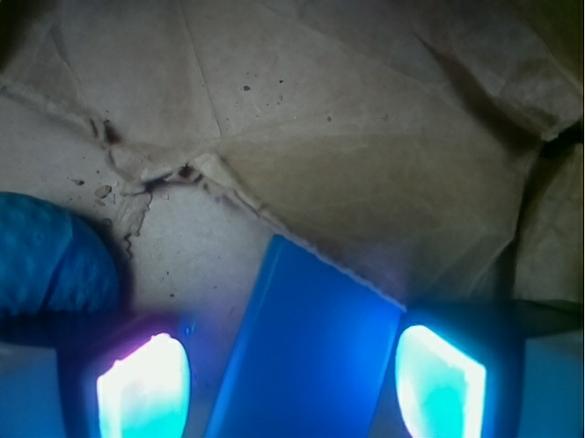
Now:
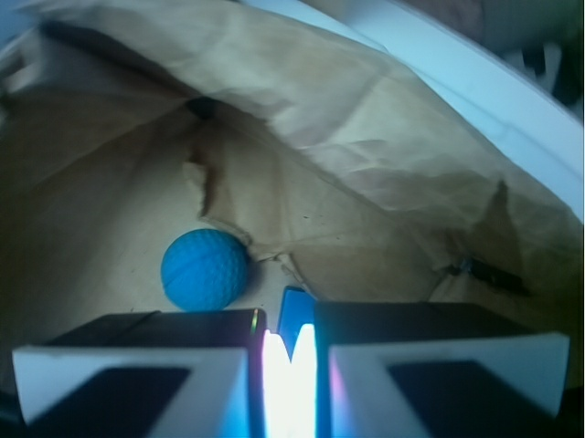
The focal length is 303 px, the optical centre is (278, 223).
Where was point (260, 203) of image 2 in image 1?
[136, 57]
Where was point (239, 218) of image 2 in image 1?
[84, 88]
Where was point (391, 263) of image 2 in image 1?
[440, 158]
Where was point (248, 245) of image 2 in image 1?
[107, 142]
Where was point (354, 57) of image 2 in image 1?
out of view
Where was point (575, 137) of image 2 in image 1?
out of view
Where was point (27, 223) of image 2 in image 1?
out of view
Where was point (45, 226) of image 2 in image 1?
out of view
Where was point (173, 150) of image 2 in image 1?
out of view
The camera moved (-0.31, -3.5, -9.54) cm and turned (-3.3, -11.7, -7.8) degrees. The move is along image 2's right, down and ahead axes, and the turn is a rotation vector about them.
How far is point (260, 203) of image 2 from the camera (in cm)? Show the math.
In image 1: (136, 57)
Lens distortion: too large to triangulate
Depth by eye ≈ 16.5 cm
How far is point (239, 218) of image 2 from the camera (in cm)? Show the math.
In image 1: (84, 88)
Lens distortion: too large to triangulate
Depth by eye ≈ 16.2 cm
